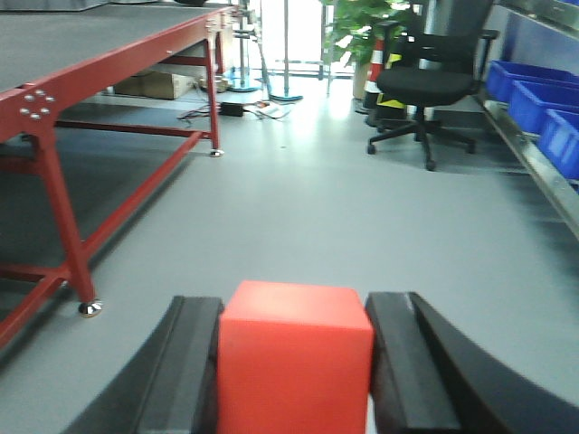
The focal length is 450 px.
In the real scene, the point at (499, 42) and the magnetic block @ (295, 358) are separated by 3.01 m, point to point.
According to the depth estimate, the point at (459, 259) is 1.74 m from the camera.
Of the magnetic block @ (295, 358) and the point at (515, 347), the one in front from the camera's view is the magnetic block @ (295, 358).
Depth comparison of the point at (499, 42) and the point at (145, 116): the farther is the point at (145, 116).
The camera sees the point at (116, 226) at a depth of 1.79 m.
